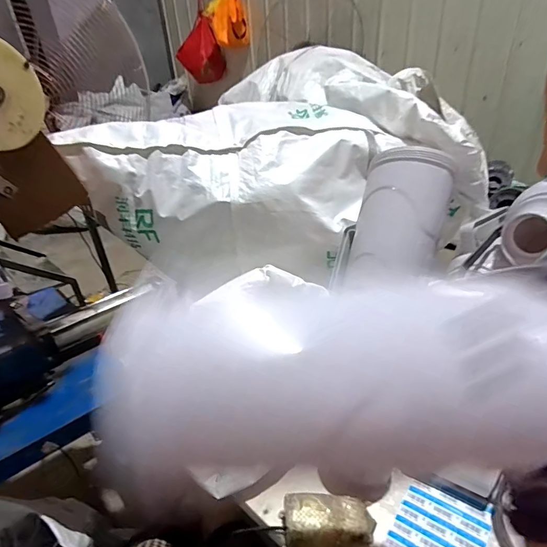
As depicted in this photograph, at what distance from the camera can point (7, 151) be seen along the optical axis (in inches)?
22.49

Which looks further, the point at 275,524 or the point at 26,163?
the point at 26,163

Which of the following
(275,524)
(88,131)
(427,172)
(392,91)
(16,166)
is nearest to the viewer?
(275,524)

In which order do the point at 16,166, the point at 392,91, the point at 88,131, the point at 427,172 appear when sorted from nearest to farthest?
1. the point at 16,166
2. the point at 427,172
3. the point at 88,131
4. the point at 392,91

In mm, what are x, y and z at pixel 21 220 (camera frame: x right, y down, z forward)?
(-470, -95, 707)

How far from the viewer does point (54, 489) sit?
1.13 m

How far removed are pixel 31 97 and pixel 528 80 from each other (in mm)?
2626

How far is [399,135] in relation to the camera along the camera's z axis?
927 mm

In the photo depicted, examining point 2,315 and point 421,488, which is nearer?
point 421,488

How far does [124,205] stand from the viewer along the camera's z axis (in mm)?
824

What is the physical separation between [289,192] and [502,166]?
1.52m

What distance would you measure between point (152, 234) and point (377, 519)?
68.0 cm

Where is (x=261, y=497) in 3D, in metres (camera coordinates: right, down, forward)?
(-0.020, 0.344, 0.550)

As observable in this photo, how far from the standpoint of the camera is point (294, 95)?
157.5 centimetres

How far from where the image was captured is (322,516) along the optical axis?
0.47 m

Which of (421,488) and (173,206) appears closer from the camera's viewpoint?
(421,488)

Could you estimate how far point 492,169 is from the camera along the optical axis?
6.237ft

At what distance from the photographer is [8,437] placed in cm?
58.7

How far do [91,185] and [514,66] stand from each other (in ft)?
8.26

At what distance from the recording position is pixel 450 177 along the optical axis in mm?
724

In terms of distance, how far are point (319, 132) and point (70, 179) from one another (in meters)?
0.51

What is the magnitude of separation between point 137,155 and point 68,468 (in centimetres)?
103.7

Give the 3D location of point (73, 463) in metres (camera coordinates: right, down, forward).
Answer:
(-0.674, 0.639, 1.183)
